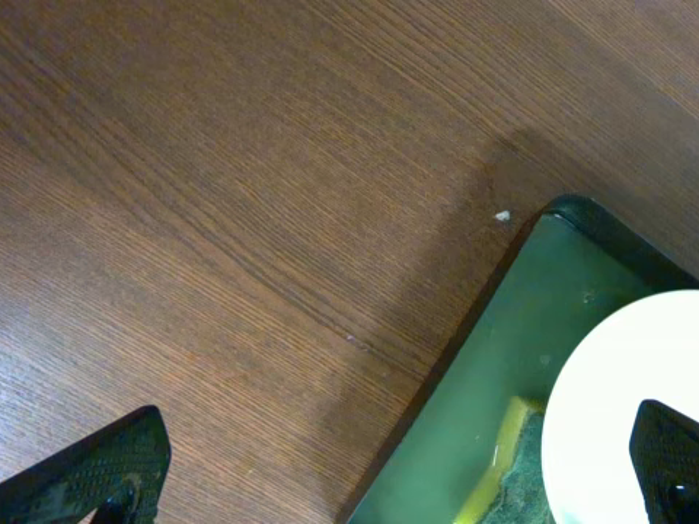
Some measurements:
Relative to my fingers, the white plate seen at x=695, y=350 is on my right.
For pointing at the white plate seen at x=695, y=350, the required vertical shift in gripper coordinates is down.
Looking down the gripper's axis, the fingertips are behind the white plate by 190 millimetres.
